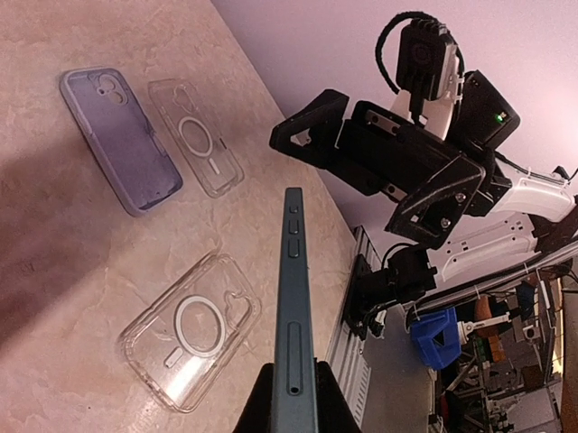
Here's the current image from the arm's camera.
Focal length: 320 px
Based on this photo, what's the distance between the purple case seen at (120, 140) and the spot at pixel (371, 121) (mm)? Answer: ~222 mm
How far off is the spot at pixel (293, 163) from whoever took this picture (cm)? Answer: ~56.9 cm
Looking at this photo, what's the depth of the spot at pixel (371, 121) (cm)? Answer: ~24.8 cm
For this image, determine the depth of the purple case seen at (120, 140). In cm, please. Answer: ~25.8 cm
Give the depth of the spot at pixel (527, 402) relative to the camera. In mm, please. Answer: ~2372 mm
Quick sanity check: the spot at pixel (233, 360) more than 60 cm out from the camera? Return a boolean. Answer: false
